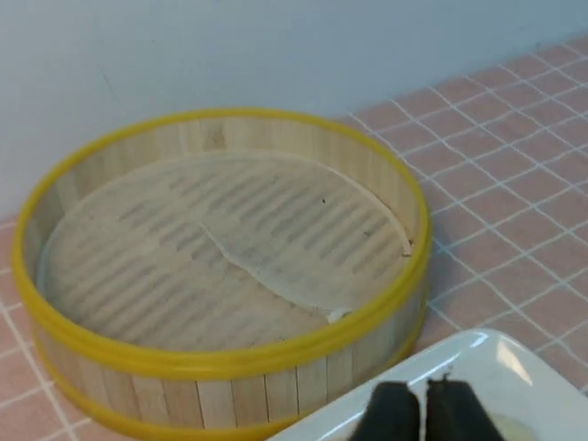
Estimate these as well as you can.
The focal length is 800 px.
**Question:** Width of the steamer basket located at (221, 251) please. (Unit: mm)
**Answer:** About 249 millimetres.

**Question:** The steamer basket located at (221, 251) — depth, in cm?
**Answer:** About 54.5 centimetres.

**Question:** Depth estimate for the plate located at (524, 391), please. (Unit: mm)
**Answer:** About 492 millimetres.

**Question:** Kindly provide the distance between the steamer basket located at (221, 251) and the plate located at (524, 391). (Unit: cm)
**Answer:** About 22.3 centimetres.

